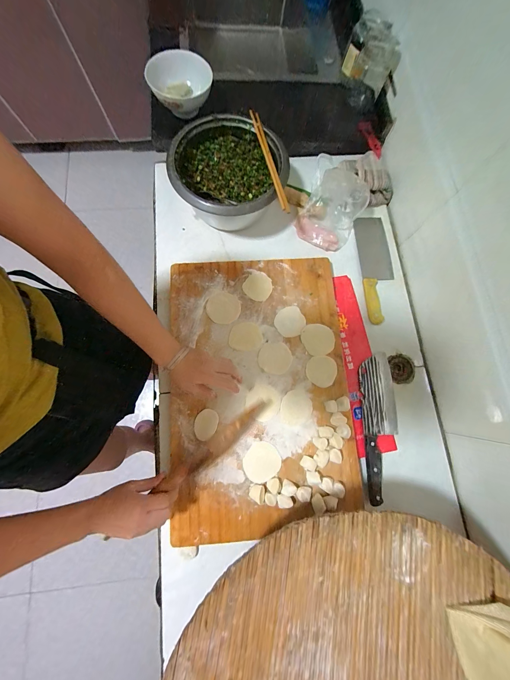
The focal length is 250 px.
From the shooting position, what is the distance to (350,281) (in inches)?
24.22

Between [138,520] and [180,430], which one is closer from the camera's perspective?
[138,520]

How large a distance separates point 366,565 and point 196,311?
514 mm

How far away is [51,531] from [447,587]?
0.543m

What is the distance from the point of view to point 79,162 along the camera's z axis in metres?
1.432

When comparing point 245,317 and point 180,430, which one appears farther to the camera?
point 245,317

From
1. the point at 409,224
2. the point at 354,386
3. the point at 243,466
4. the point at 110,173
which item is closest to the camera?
the point at 243,466

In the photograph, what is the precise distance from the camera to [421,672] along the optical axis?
12.60 inches

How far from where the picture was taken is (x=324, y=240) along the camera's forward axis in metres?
0.615

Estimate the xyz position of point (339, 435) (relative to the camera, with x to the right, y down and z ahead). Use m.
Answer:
(0.168, 0.190, 0.500)

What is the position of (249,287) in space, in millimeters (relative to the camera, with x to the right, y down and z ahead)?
(-12, -120, 573)

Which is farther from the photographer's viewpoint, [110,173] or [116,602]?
[110,173]

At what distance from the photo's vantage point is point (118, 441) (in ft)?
2.505

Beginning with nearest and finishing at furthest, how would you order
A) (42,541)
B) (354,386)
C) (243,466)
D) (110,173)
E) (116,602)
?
(42,541) → (243,466) → (354,386) → (116,602) → (110,173)

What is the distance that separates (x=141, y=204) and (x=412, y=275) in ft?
4.940

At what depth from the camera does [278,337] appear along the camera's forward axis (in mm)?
553

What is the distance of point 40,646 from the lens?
1.048 meters

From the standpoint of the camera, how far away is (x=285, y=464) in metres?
0.495

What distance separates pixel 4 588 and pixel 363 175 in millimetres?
1930

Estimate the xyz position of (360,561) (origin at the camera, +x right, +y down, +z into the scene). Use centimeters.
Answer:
(14.4, 30.2, 34.2)

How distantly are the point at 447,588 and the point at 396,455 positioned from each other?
8.43 inches

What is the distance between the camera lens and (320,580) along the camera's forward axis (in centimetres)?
33.6

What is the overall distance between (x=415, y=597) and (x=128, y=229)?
1.783m
